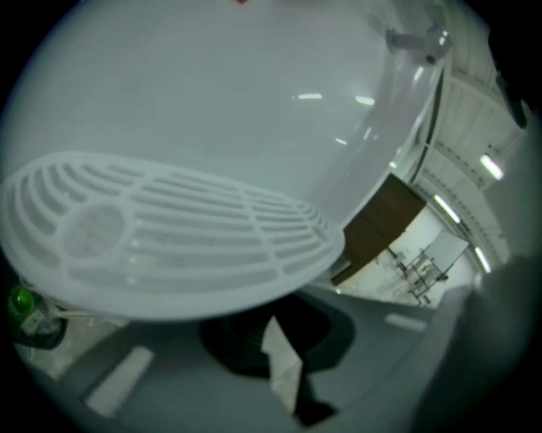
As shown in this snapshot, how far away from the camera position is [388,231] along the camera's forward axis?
0.541 m

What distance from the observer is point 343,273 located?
710 millimetres

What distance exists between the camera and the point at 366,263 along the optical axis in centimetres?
61.5

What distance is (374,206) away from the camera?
1.966 feet

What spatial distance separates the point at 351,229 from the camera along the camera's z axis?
2.264 ft

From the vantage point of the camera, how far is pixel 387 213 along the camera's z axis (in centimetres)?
54.7

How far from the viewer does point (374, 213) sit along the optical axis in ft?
1.962
